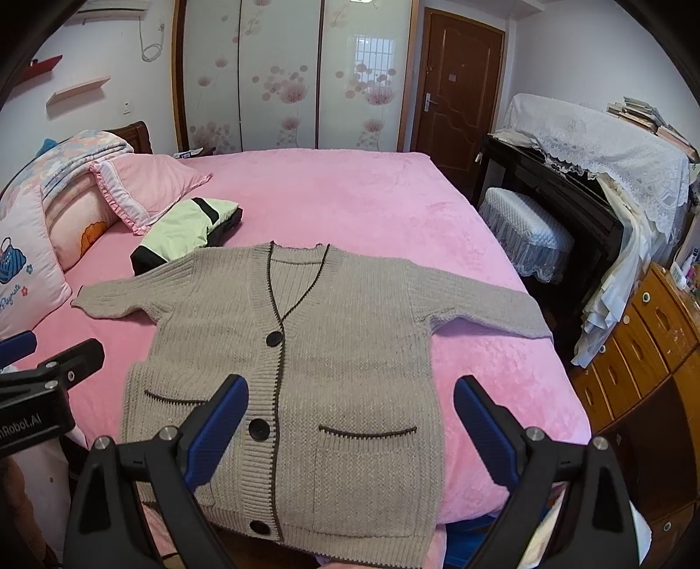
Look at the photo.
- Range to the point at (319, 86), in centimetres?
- Roughly 162.1 centimetres from the viewpoint.
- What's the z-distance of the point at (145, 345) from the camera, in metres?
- Somewhere near 0.398 metres.
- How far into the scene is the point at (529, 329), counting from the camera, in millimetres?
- 464 millimetres or so.
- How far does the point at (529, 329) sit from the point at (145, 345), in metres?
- That's roughly 0.765 metres.
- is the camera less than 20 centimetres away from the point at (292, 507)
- No.
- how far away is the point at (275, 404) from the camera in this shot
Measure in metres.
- 0.328 metres, roughly.
